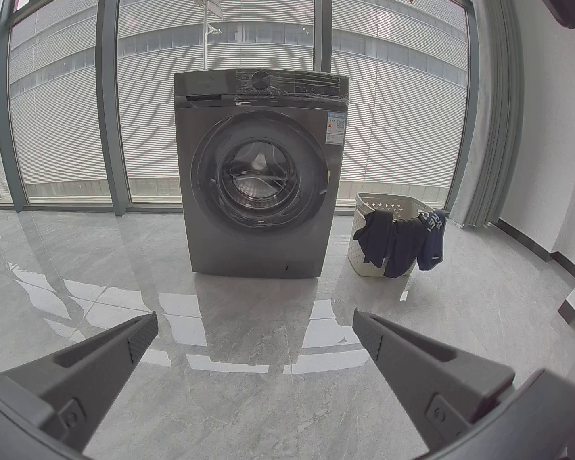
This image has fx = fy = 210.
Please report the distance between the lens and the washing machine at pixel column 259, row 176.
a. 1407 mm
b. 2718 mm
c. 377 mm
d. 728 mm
d.
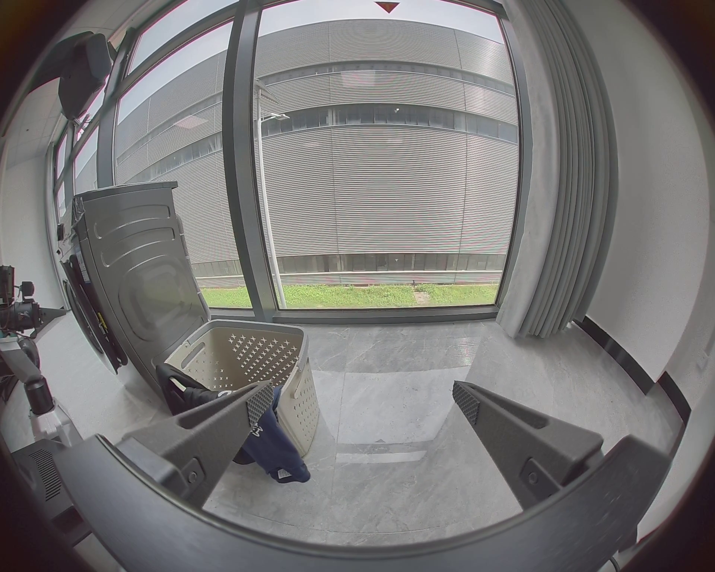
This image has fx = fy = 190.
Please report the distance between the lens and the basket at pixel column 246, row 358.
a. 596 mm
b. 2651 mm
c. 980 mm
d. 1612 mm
a.
